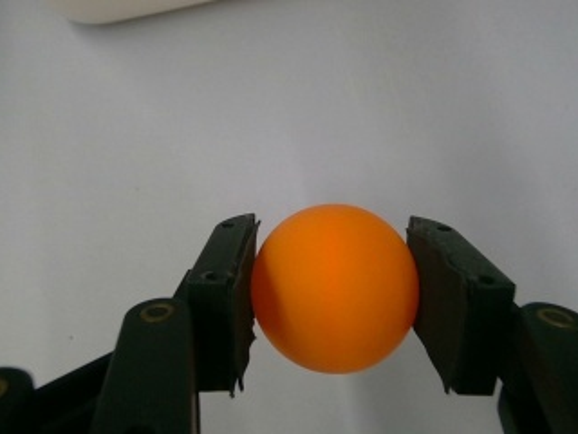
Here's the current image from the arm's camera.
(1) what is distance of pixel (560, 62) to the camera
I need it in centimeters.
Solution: 20.2cm
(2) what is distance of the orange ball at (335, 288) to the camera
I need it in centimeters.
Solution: 6.9cm
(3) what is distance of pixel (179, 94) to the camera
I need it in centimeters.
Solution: 20.3cm
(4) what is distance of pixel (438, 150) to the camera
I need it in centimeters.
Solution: 19.2cm
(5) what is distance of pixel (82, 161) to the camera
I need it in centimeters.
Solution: 19.5cm
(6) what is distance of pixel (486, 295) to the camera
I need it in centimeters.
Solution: 6.4cm
